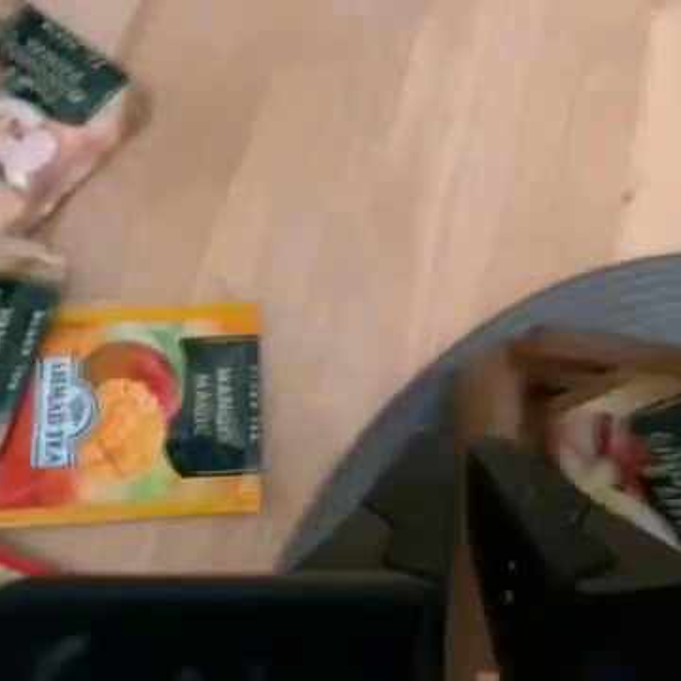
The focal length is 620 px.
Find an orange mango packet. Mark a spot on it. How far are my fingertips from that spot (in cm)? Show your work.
Where the fingertips would meet: pixel (455, 448), depth ≈ 10.9 cm
Orange mango packet: pixel (135, 436), depth ≈ 18.3 cm
Forward = object depth - fingertip depth = 18.3 - 10.9 = 7.4 cm
Right of the fingertips ≈ -8.8 cm
Down from the fingertips ≈ 0.9 cm
Straight-line distance = √(forward² + right² + down²) = √(7.4² + (-8.8)² + 0.9²) = 11.5 cm
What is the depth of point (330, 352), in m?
0.201
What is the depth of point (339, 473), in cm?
19.2
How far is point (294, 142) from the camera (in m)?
0.217
